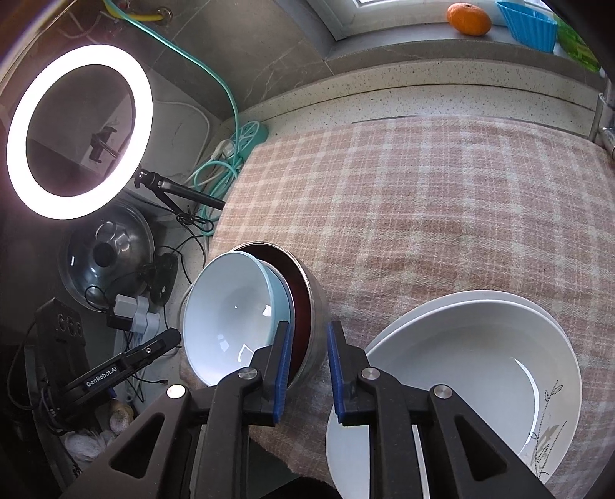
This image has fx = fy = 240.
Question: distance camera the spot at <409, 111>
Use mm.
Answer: Approximately 283 millimetres.

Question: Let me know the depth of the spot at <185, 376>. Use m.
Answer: Its depth is about 0.318 metres.

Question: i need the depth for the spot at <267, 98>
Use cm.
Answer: I'd estimate 43.3 centimetres.

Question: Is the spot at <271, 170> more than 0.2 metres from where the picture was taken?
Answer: Yes.

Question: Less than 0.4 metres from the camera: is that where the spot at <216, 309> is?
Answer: Yes.

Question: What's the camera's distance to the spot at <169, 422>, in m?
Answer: That's 0.048 metres.

